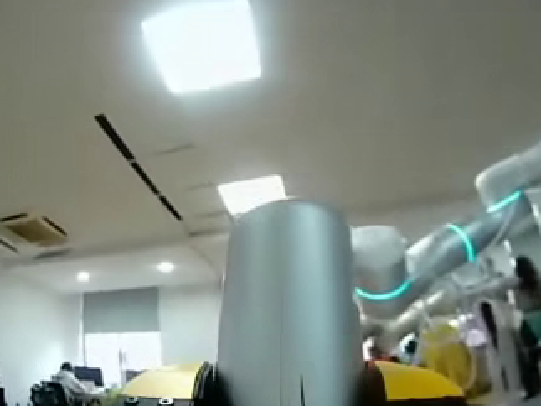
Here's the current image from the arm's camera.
The surface at (x=133, y=160) — depth, in feet? Roughly is fine. Say it as you would aloud. nine feet
Estimate the true distance between the surface at (x=158, y=302) and the surface at (x=39, y=286). Give it in feet. Roughly is fine. Say it as you would aloud. six feet
In this picture, how far from the camera is the surface at (x=158, y=302), in feet? Roughly is fine. Say it as you would aloud. seventeen feet
When you look at this photo, can you tell me which of the two, the surface at (x=347, y=46) or the surface at (x=39, y=286), is positioned farther away from the camera that took it? the surface at (x=39, y=286)
Say which is nearer to the lens: the surface at (x=518, y=386) or the surface at (x=248, y=190). the surface at (x=518, y=386)
Could you estimate how far the surface at (x=456, y=138) is from the camera, in feet? Roughly is fine. Say it as you would aloud. ten feet
